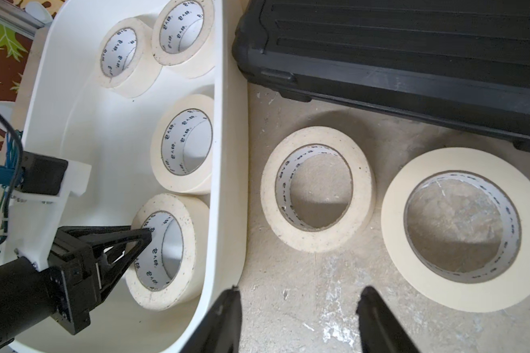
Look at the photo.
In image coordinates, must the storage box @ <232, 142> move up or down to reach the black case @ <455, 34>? up
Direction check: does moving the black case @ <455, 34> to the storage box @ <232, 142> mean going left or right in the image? left
